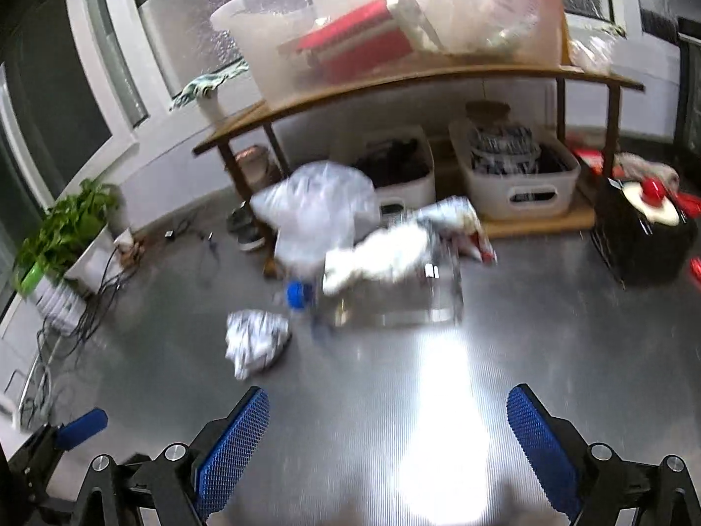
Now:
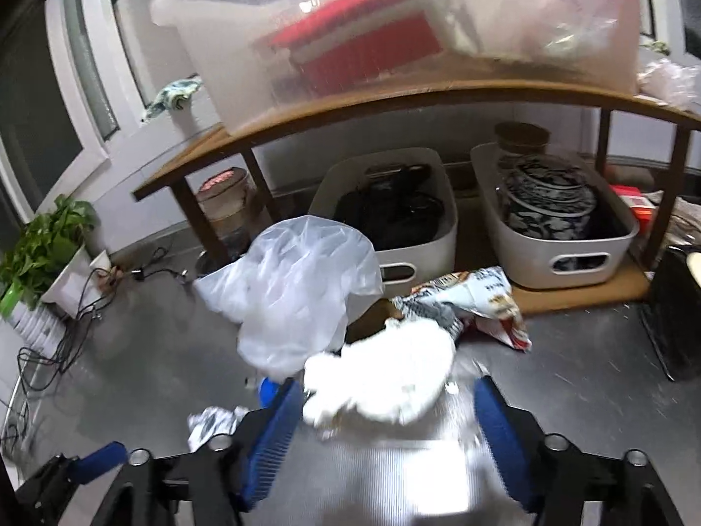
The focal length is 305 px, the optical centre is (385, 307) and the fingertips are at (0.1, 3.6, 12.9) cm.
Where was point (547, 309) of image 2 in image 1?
[511, 235]
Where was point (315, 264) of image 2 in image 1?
[333, 190]
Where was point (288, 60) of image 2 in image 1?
[307, 60]
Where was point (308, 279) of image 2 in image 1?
[328, 200]
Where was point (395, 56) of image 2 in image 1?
[382, 56]
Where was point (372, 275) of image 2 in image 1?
[372, 204]
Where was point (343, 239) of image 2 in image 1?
[351, 177]
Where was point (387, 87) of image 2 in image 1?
[378, 77]
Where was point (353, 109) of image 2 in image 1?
[355, 92]
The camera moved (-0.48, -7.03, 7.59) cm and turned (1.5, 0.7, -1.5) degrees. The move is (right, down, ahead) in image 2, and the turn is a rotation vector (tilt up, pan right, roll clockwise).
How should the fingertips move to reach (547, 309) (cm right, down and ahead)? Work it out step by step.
Same point in image 1: (511, 235)
Lens distortion: too large to triangulate
Depth: about 24.2 cm
Right of the camera: about 14.4 cm
Down from the camera: about 0.2 cm
From the fingertips = (right, down, depth) - fingertips = (14.4, 0.2, 24.2) - (0.1, 3.6, 12.9) = (14.3, -3.4, 11.3) cm
If I closed now, would that point be between the fingertips? no
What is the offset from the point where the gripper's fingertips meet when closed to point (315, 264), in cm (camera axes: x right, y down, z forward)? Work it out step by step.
Same point in image 1: (333, 190)
Lens distortion: too large to triangulate
Depth: about 17.4 cm
Right of the camera = (x - centre x) * depth / focal length = (315 - 385) * 17.4 / 305 = -4.0 cm
Down from the camera = (y - centre y) * depth / focal length = (264 - 307) * 17.4 / 305 = -2.5 cm
From the fingertips = (right, down, depth) - fingertips = (-4.0, -2.5, 17.4) - (0.1, 3.6, 12.9) = (-4.1, -6.1, 4.5) cm
If I closed now, would that point be between the fingertips? no
